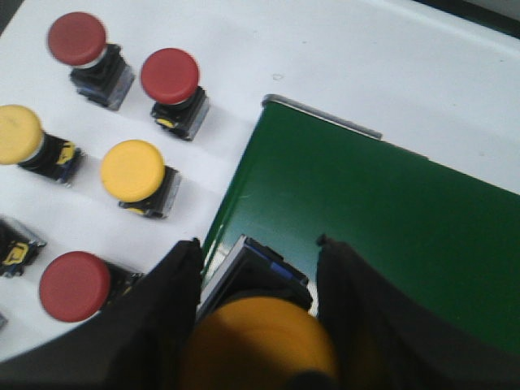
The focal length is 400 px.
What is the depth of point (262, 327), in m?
0.096
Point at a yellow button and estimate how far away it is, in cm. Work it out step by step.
Pixel: (132, 166)
Endpoints: (103, 185), (161, 156)
Apparent span = √((161 - 103)² + (185 - 156)²) = 65 px
Real span ≈ 3.8 cm
Distance = focal length · real span / apparent span = 400 · 3.8 / 65 = 23.4 cm
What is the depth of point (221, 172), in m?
0.319
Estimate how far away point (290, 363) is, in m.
0.092
